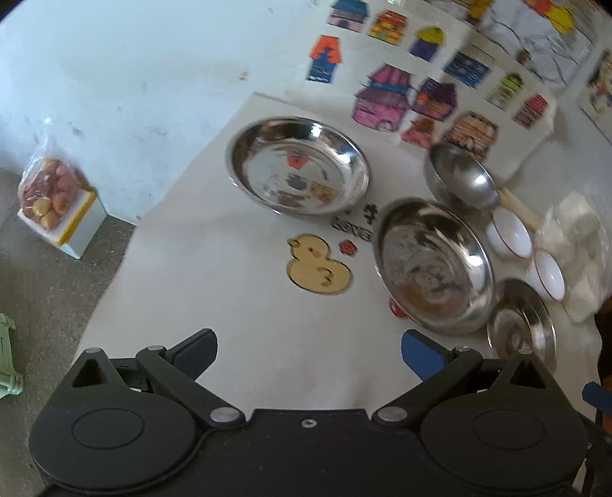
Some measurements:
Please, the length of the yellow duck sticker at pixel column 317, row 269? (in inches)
My estimate is 2.9 inches.
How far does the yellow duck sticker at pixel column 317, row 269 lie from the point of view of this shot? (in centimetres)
Roughly 28.0 centimetres from the viewpoint.
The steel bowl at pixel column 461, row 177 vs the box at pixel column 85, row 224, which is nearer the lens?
I'd say the steel bowl.
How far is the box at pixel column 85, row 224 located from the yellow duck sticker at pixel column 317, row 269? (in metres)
I get 0.976 metres.
